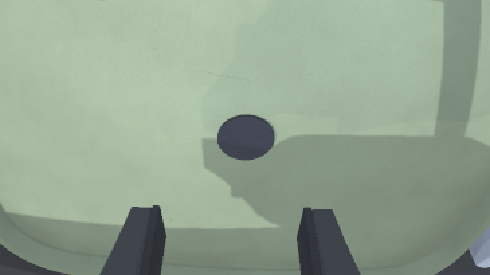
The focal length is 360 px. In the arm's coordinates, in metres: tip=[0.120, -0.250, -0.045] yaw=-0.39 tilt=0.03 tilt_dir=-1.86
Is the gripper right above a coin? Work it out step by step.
Coin: at (246, 137)
Going straight down, the gripper lands at: (232, 140)
Gap right in the picture: about 0.006 m
Gap up in the picture: about 0.001 m
Picture right, in the arm's axes = (cos(yaw), sin(yaw)) = (cos(-0.39), sin(-0.39)) = (0.925, -0.380)
Picture up, in the arm's axes = (-sin(yaw), cos(yaw)) = (0.380, 0.925)
Move = gap right * picture right + gap up * picture up = 0.006 * (0.925, -0.380) + 0.001 * (0.380, 0.925) = (0.006, -0.001) m
Goal = tip + move = (0.120, -0.250) + (0.006, -0.001) = (0.126, -0.251) m
Distance to move = sqrt(0.006^2 + (-0.001)^2) = 0.006 m
Lined up (within 0.02 m)? 0.006 < 0.02, so yes
